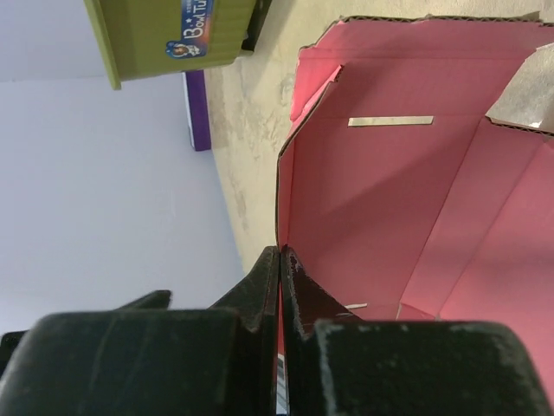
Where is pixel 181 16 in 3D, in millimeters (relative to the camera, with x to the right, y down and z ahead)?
(-92, -177, 304)

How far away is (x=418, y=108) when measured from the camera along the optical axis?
14.3 cm

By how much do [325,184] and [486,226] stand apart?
0.081 metres

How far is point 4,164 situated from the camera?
703 mm

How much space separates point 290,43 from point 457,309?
269 mm

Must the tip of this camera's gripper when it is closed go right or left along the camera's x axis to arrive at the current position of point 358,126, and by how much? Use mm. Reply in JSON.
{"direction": "right", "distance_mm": 33}

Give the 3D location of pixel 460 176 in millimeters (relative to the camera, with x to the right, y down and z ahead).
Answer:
(86, -18, 165)

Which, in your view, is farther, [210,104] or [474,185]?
[210,104]

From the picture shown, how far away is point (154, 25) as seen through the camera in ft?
0.997

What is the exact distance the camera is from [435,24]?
11.3cm

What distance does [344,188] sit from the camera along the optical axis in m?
0.159

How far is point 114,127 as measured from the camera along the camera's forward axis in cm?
78.6

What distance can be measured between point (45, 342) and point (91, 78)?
3.070 feet

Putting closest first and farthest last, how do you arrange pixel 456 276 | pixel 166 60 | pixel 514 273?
1. pixel 514 273
2. pixel 456 276
3. pixel 166 60

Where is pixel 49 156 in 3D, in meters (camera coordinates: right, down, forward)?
(-0.509, -0.124, 0.732)

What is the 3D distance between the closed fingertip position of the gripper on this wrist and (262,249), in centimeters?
43.0

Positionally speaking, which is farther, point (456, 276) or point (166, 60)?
point (166, 60)

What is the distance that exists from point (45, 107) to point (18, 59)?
3.96 inches

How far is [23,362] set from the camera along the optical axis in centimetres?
3.1

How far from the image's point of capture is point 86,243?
28.23 inches

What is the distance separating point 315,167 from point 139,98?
0.808 metres

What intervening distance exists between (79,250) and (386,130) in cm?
74.6

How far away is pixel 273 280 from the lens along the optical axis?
10.2cm

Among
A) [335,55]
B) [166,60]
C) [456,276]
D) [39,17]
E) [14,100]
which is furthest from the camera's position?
[14,100]

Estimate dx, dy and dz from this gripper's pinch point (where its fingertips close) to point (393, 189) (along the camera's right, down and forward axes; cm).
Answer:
(5.5, -3.0, 1.9)

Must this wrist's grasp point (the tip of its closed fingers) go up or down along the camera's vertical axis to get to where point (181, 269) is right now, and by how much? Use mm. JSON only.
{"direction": "down", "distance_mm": 107}

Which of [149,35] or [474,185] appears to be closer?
[474,185]
